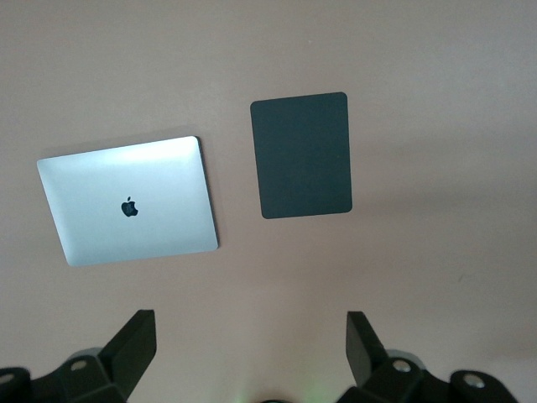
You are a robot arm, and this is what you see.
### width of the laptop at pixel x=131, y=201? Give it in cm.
Best guess: 21.2 cm.

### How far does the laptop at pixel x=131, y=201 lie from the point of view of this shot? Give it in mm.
Roughly 598 mm.

